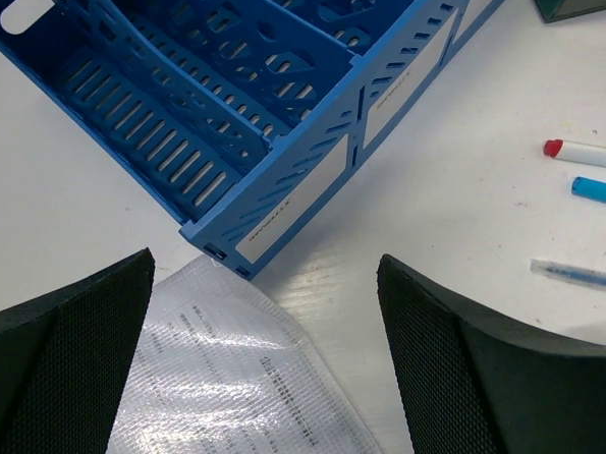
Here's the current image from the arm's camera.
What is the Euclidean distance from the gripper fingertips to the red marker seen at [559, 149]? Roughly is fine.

The separation between the fingertips and the red marker seen at [559, 149] measures 239 mm.

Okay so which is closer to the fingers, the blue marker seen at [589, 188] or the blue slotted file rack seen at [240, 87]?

The jaws are nearer to one of the blue marker seen at [589, 188] and the blue slotted file rack, namely the blue slotted file rack.

